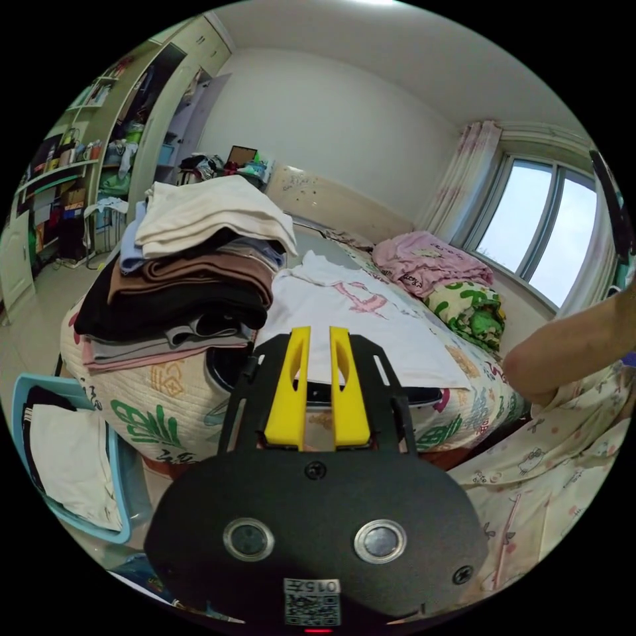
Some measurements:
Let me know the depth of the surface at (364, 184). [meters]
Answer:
2.284 meters
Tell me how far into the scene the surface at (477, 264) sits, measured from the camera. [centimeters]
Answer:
125.1 centimeters
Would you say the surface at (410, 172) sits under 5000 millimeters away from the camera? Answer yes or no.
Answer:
Yes
